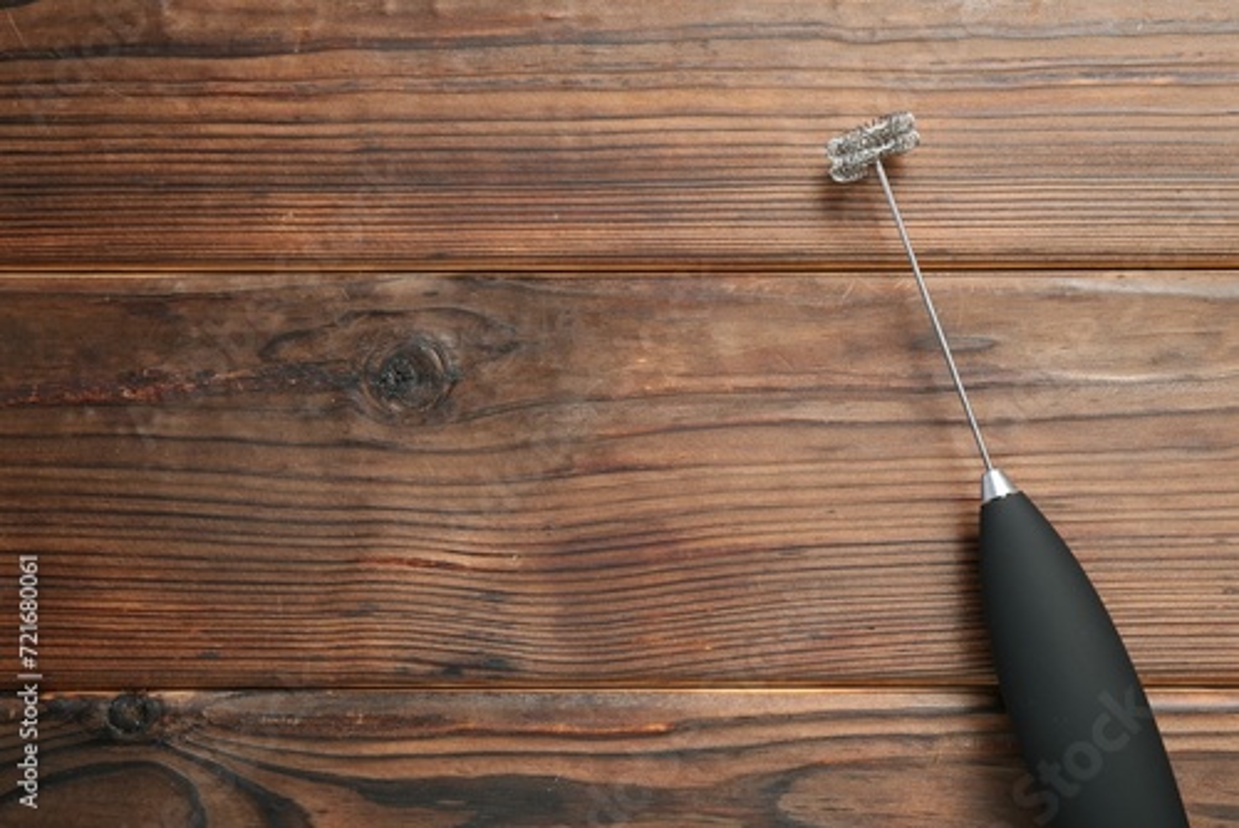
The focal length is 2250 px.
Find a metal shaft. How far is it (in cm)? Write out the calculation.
Position in the image: (932, 316)
Edges: (878, 159), (989, 469)
Size in pixels = √((989 - 878)² + (469 - 159)²) = 329 px
Real size ≈ 8.8 cm
Distance = focal length · real size / size in pixels = 2250 · 8.8 / 329 = 60.2 cm
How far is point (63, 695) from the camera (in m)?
0.615
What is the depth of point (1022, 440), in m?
0.611
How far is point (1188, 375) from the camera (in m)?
0.611
